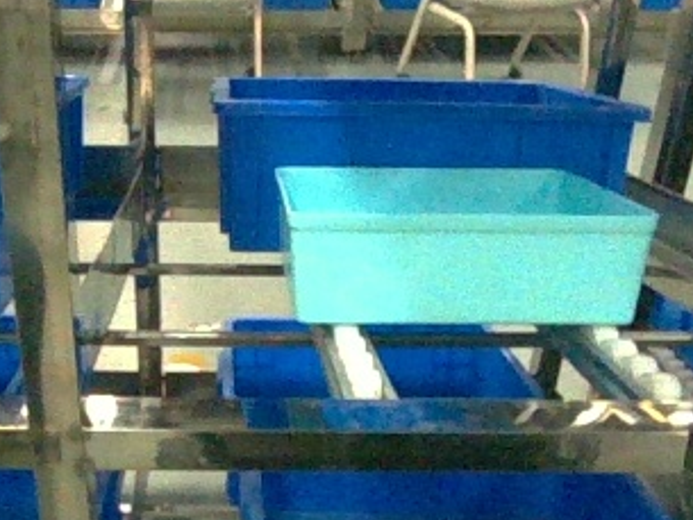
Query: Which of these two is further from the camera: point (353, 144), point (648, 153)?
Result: point (648, 153)
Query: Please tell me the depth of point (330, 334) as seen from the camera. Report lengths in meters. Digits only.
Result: 0.820
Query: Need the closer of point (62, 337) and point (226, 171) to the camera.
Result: point (62, 337)
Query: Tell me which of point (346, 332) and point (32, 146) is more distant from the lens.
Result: point (346, 332)
